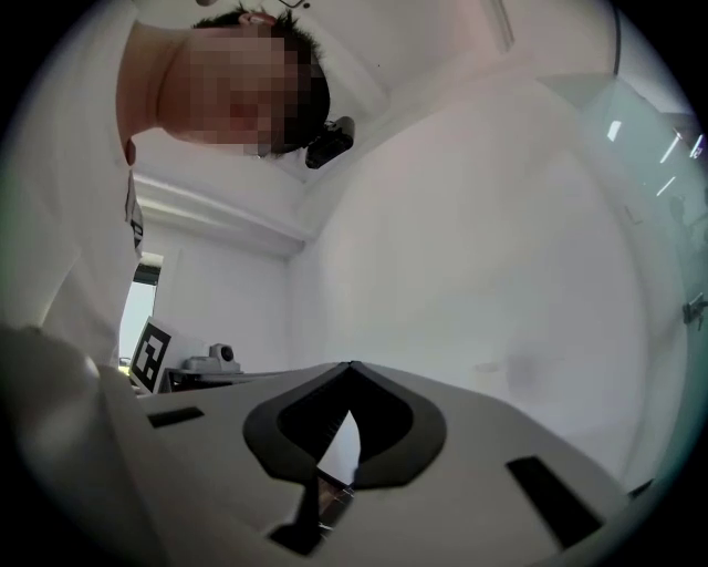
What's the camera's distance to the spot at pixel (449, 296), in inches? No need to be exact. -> 26 in from the camera.
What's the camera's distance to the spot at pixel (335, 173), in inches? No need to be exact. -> 55 in from the camera.
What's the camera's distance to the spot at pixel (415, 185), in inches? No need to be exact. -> 33 in from the camera.
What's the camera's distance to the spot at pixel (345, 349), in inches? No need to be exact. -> 39 in from the camera.
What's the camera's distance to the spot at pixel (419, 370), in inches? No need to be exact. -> 27 in from the camera.
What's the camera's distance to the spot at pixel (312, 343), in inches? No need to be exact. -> 48 in from the camera.
